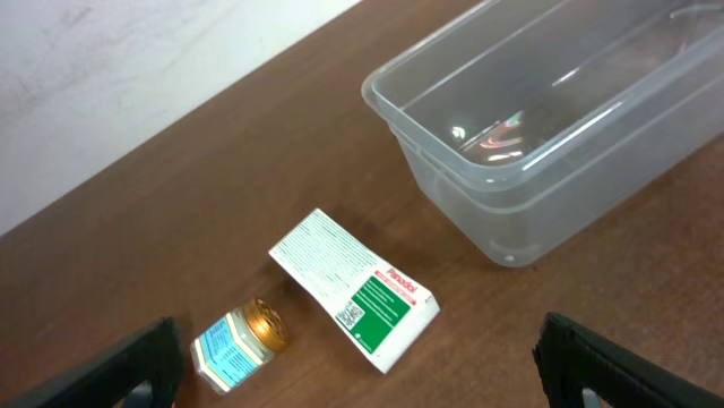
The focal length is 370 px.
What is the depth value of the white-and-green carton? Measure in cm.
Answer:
21.3 centimeters
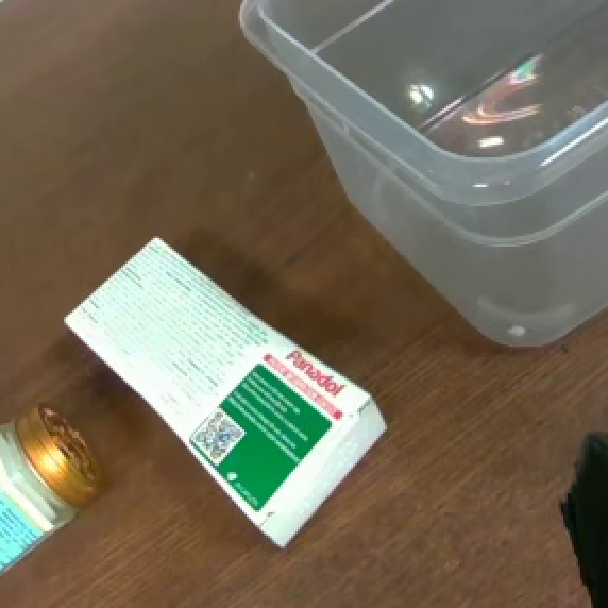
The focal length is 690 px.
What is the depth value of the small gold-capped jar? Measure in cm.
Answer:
22.3 centimeters
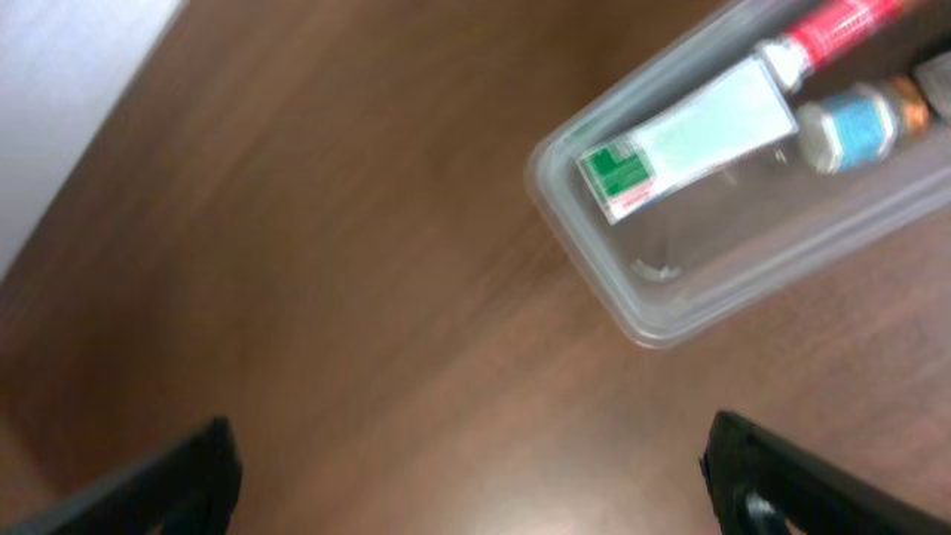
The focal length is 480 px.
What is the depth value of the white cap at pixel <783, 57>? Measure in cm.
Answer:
28.8 centimeters
